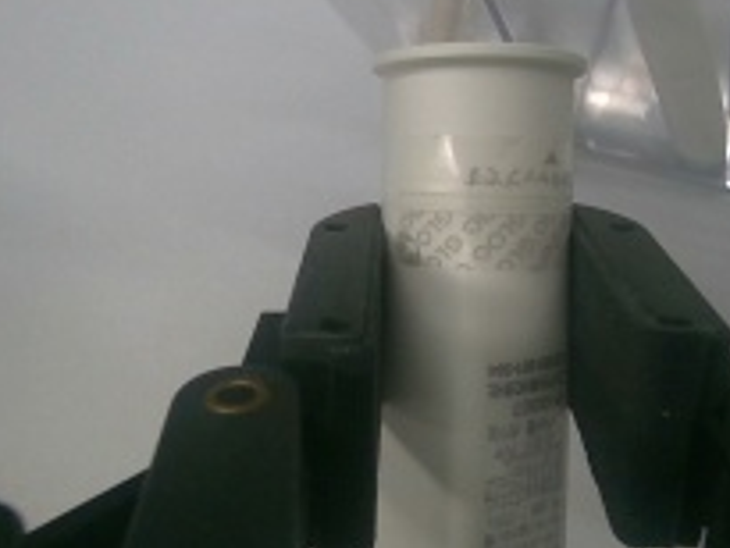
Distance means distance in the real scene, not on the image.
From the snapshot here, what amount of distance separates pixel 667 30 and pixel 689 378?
7.2 centimetres

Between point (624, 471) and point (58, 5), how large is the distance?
0.895 feet

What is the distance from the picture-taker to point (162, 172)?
9.53 inches

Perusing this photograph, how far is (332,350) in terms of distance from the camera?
2.59 inches

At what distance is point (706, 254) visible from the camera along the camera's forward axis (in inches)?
6.86

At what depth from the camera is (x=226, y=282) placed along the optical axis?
8.79 inches

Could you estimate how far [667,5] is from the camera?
4.41 inches

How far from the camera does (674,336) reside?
69mm

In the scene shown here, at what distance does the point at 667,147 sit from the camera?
17.1cm

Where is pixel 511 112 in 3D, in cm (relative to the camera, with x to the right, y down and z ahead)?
(1.5, -1.6, 7.7)

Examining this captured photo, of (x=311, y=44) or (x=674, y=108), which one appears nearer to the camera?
(x=674, y=108)

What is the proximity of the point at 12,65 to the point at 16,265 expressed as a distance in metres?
0.078

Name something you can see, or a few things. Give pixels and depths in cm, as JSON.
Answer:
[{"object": "white cylindrical tube", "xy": [478, 151], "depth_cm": 7.8}]

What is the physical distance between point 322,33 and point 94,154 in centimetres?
8.6

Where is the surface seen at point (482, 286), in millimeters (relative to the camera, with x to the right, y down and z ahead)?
(13, 1, 83)

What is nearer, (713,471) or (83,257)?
(713,471)

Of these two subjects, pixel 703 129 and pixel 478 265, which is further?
pixel 703 129

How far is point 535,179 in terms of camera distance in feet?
0.264
